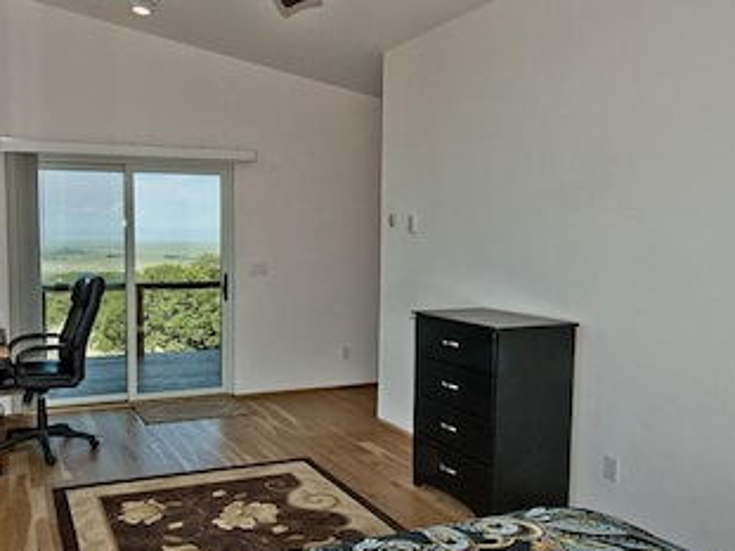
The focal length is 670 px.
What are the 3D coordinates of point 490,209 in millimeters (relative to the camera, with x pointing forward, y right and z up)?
(4074, 678, 387)

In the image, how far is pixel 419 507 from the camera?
3.59 m

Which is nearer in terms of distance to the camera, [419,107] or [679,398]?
[679,398]

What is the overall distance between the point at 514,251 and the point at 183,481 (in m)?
2.27

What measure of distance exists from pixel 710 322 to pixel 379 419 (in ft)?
8.60

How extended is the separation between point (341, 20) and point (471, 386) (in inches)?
96.2

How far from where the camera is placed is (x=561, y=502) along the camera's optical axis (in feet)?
11.8

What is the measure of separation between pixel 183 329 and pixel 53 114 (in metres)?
2.02

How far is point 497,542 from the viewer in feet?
5.73

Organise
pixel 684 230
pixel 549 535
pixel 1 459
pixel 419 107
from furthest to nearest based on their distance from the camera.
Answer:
pixel 419 107 > pixel 1 459 > pixel 684 230 > pixel 549 535

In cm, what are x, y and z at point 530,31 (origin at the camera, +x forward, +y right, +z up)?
(376, 83, 130)

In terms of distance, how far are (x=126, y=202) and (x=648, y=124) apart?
3.71 meters

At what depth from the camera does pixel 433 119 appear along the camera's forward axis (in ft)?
14.7

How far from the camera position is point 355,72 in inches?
214

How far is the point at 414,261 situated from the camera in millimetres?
4694

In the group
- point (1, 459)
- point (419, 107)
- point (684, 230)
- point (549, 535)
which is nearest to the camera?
point (549, 535)

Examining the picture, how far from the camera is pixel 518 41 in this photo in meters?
3.83

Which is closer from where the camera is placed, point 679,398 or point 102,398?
point 679,398

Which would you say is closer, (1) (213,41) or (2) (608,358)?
(2) (608,358)

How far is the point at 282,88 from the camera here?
5.68 meters

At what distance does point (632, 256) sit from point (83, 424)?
3.72 m

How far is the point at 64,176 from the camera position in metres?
4.93

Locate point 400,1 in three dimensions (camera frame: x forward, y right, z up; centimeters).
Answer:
(397, 16, 159)
